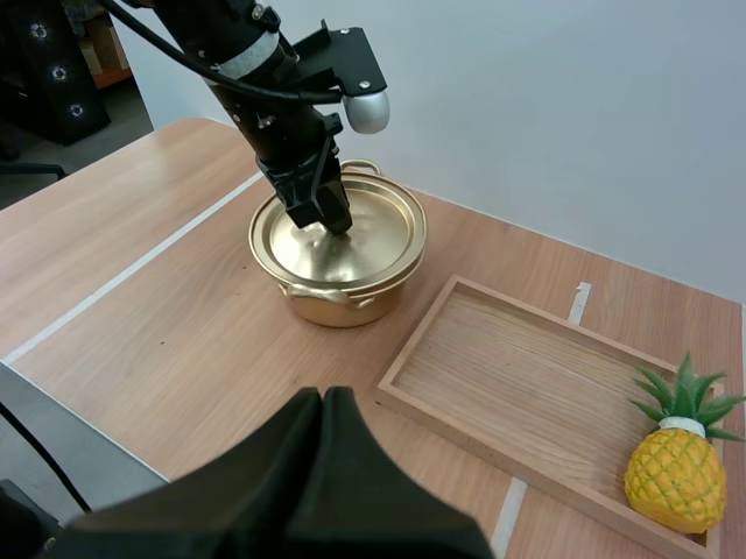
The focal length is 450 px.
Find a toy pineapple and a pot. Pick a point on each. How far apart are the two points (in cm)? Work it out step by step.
Toy pineapple: at (674, 464), depth ≈ 30.1 cm
Pot: at (338, 257), depth ≈ 41.6 cm
Gap across the image ≈ 27.7 cm
Depth gap = 41.6 − 30.1 = 11.5 cm
Straight-line distance = √(gap across the image² + depth gap²) = √(27.7² + 11.5²) = 30.0 cm
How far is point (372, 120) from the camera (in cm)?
30.3
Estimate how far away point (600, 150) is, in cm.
46.5
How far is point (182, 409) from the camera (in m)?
0.386
